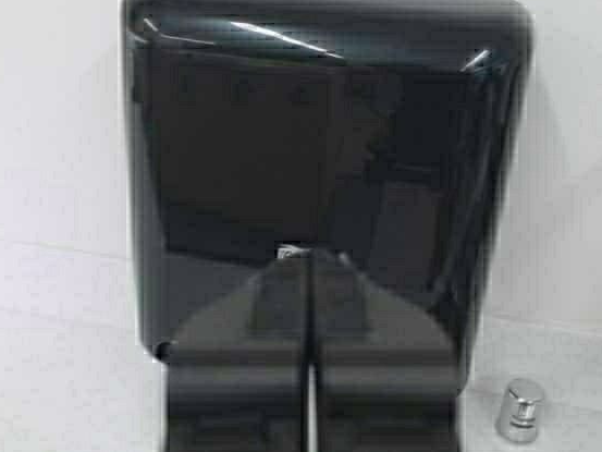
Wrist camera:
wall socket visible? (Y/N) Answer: N
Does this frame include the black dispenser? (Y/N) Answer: Y
